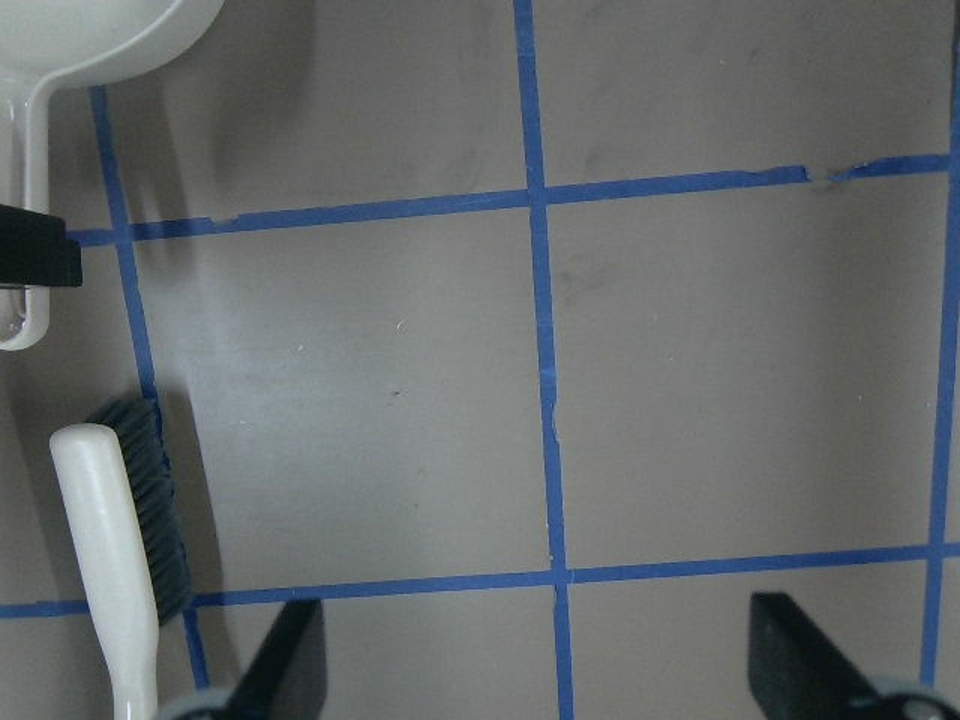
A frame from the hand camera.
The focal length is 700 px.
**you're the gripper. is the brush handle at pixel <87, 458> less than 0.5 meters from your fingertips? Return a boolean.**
True

